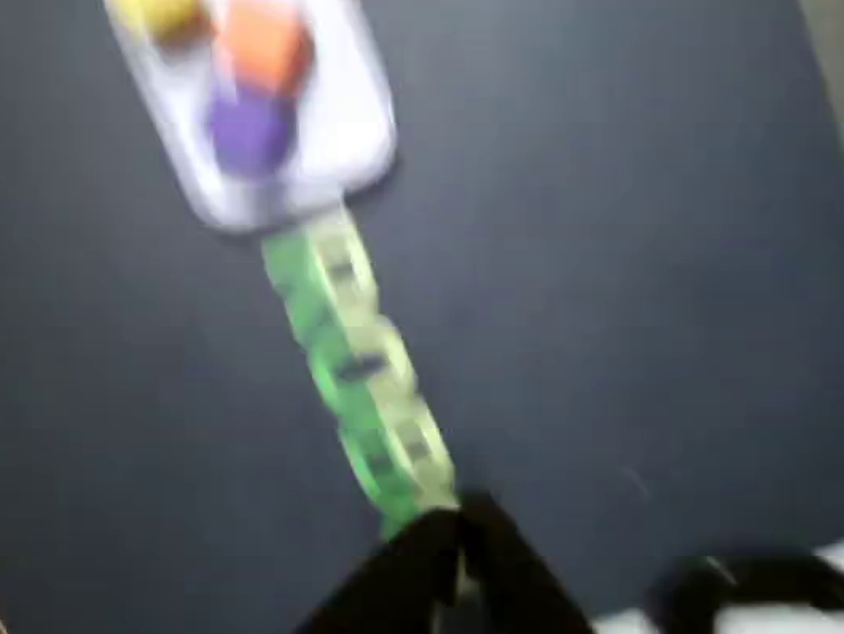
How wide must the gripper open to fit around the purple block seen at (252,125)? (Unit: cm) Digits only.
3.2

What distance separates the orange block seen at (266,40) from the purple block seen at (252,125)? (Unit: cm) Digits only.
3.0

